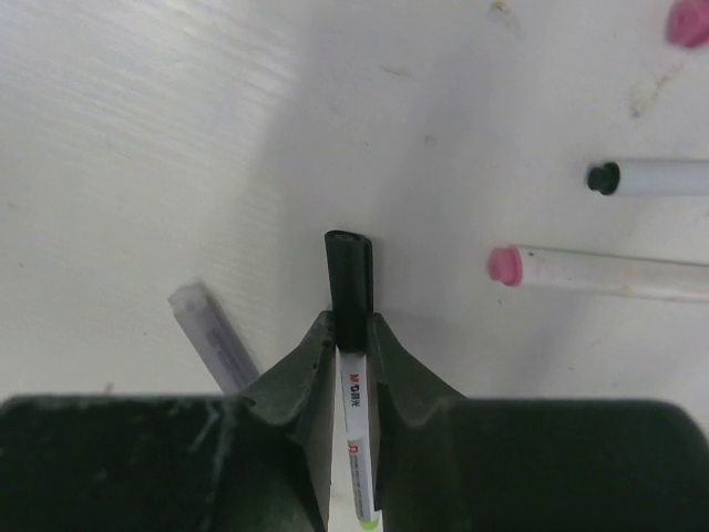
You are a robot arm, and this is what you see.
* **depth of the spot at column 237, row 282:** 145 millimeters.
* **depth of the spot at column 379, row 325:** 127 millimeters.
* **the spot at column 54, row 196 camera range:** 130 millimeters.
* **camera range to the spot at column 258, row 82:** 117 millimeters.
* **depth of the spot at column 419, row 71:** 116 millimeters.
